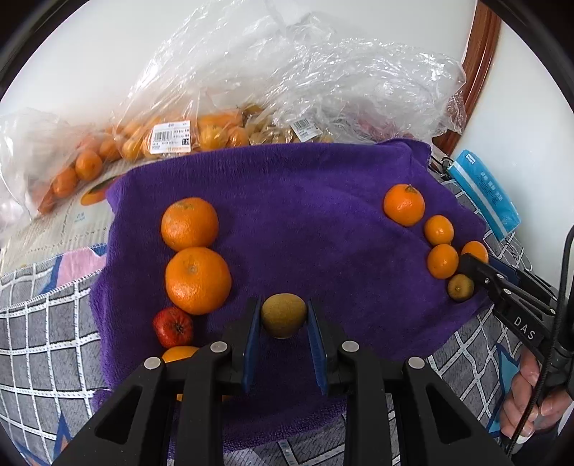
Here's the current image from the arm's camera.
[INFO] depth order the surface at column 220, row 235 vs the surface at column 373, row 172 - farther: the surface at column 373, row 172
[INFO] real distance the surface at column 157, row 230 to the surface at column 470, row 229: 30 cm
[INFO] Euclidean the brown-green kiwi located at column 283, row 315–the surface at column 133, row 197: 14 cm
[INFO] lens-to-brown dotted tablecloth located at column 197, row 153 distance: no brown dotted tablecloth in this image
